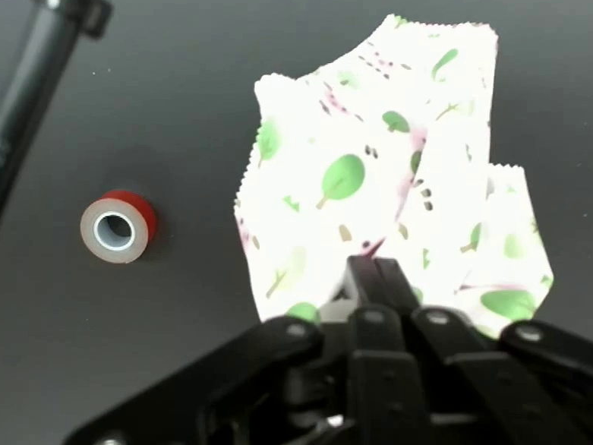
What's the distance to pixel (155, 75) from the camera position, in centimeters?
39.7

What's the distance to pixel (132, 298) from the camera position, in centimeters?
45.7

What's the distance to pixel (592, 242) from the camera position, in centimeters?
43.3

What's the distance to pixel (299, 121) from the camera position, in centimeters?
18.4

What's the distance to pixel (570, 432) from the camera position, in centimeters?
8.5

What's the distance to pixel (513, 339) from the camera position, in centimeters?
12.2

